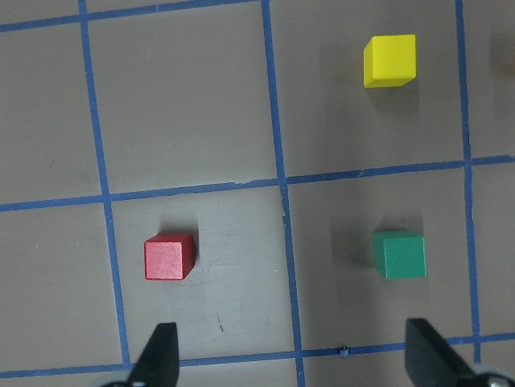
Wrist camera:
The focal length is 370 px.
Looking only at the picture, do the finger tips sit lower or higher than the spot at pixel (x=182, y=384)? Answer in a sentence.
In the picture, the finger tips appear higher than the spot at pixel (x=182, y=384).
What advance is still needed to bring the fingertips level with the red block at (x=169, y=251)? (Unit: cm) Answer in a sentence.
The approach-axis offset between the TCP and the red block at (x=169, y=251) is 29.0 cm.
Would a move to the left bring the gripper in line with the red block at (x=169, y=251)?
Yes.
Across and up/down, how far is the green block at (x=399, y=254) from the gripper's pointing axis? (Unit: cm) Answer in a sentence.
To line the gripper up with the green block at (x=399, y=254) in its own frame, it should move 15.2 cm to the right and 4.5 cm down.
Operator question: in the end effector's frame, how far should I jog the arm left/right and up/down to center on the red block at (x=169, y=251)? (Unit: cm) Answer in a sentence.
To center the red block at (x=169, y=251) on the tool axis, the gripper moves 12.5 cm to the left and 4.5 cm down.
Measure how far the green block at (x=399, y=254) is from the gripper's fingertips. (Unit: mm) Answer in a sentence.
The green block at (x=399, y=254) lies roughly 324 mm from the fingertips.
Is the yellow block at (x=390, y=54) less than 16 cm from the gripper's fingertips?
No.
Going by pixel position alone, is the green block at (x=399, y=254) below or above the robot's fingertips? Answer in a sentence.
The green block at (x=399, y=254) appears above the robot's fingertips in the picture.
